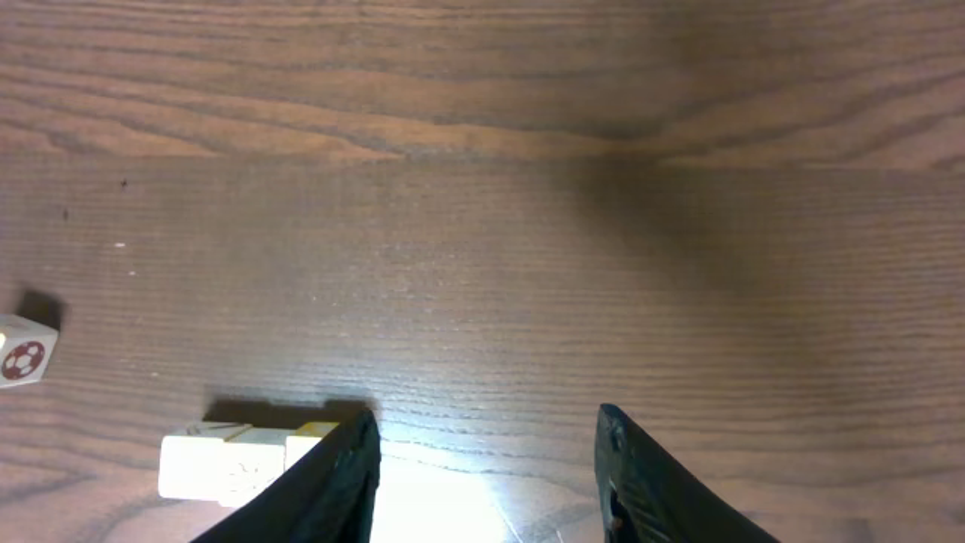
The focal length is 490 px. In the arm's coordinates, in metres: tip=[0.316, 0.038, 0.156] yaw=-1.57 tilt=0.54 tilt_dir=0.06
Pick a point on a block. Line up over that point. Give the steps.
Block: pixel (27, 338)
Going straight down, the gripper lands at: (491, 370)
Error right in the image ≈ -0.243 m
Error up in the image ≈ 0.015 m
Image right, in the arm's axes = (cos(yaw), sin(yaw)) = (cos(-1.57), sin(-1.57)) = (0.001, -1.000)
Image up, in the arm's axes = (-sin(yaw), cos(yaw)) = (1.000, 0.001)
Move = error right × image right + error up × image up = -0.243 × (0.001, -1.000) + 0.015 × (1.000, 0.001) = (0.015, 0.243) m
Target = tip + move = (0.316, 0.038) + (0.015, 0.243) = (0.331, 0.281) m
Length of the move = √(0.015² + 0.243²) = 0.243 m
Already lined up (within 0.02 m)? 0.243 ≥ 0.02, so no
